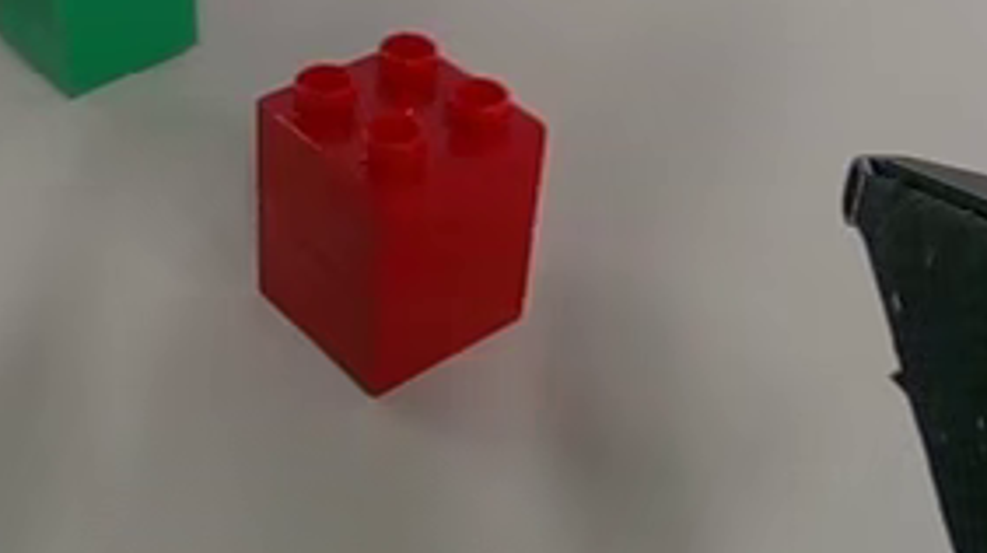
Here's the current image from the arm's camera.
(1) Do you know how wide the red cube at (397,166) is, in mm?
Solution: Roughly 44 mm.
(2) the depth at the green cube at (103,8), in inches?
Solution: Roughly 10.9 in.
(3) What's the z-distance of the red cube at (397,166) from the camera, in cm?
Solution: Roughly 20.1 cm.
